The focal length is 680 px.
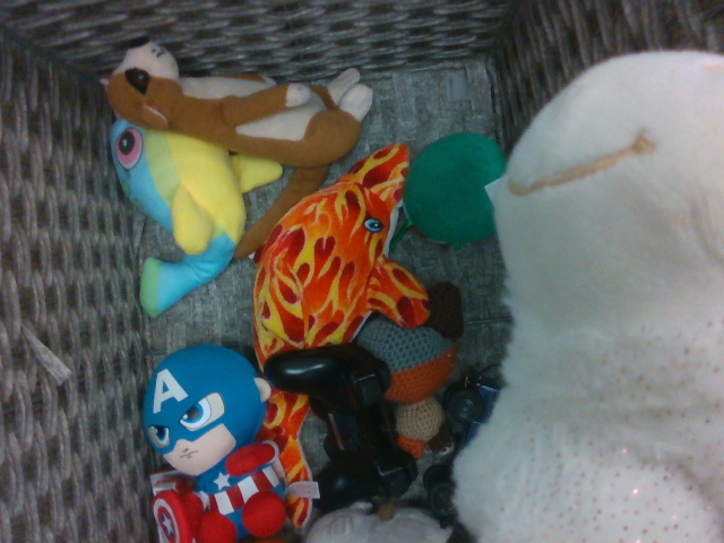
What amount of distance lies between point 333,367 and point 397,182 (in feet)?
0.531

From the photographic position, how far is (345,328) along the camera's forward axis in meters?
0.557

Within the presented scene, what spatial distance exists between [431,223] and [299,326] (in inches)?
5.21

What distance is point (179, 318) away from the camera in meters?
0.619

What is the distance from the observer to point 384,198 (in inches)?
22.38

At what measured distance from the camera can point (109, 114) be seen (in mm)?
593

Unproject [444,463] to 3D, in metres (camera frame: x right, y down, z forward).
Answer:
(0.070, 0.175, 0.604)

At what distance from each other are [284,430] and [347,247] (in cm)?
16.9

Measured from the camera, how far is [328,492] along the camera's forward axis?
0.576 m

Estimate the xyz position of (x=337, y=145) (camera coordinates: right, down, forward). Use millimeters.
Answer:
(-22, -97, 557)

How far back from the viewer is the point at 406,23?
0.530 m

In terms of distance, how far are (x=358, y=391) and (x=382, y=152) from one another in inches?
7.99

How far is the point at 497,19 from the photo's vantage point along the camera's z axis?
54.1 cm

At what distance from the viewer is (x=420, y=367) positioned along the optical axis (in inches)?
21.57

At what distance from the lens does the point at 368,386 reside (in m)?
0.522

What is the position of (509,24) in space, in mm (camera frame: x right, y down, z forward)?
(114, -189, 544)

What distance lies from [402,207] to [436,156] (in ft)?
0.245

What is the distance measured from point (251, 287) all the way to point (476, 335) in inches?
8.05
